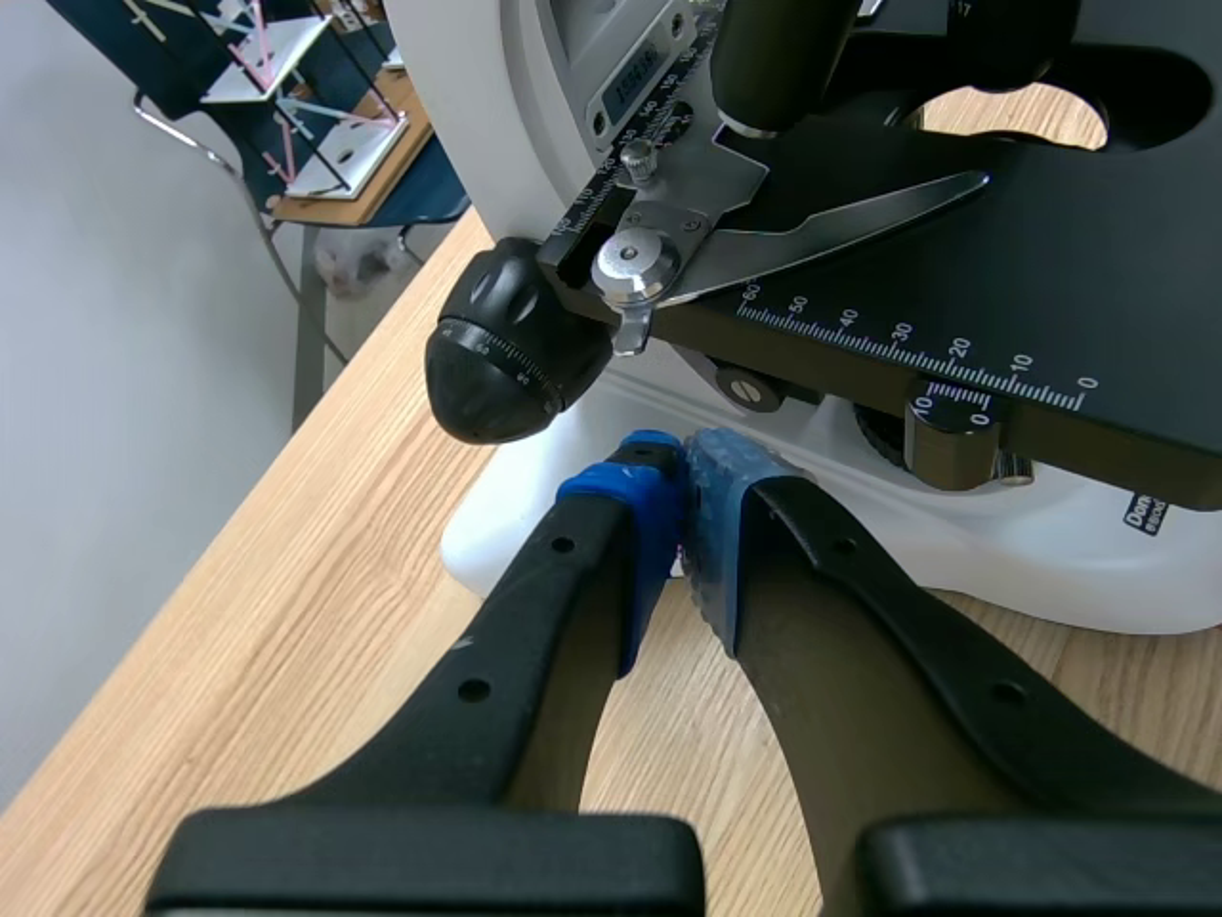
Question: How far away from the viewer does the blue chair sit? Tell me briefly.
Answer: I'd estimate 37.8 inches.

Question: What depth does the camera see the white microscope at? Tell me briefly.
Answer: I'd estimate 4.7 inches.

